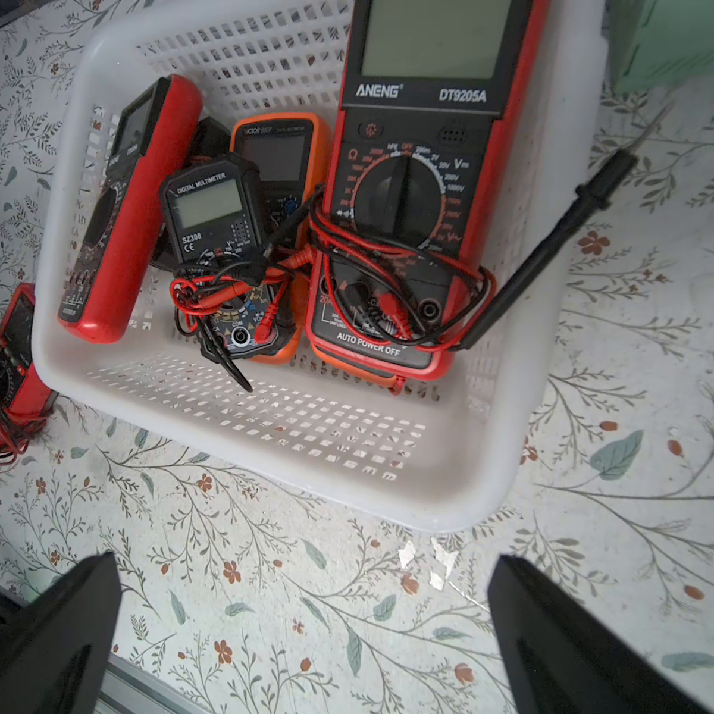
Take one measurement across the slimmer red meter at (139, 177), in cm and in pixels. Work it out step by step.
Physical span ≈ 18.7 cm
Opposite edges: (82, 339), (175, 77)
Span in the image = √((175 − 82)² + (339 − 77)²) = 278 px
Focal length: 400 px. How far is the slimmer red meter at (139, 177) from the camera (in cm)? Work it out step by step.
Distance from the camera = focal length × physical span / span in the image = 400 × 18.7 / 278 = 26.9 cm
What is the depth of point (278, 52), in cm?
27.9
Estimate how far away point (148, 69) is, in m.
0.322
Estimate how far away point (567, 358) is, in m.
0.252
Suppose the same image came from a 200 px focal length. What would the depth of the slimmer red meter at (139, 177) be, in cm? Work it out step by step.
Distance from the camera = focal length × physical span / span in the image = 200 × 18.7 / 278 = 13.5 cm
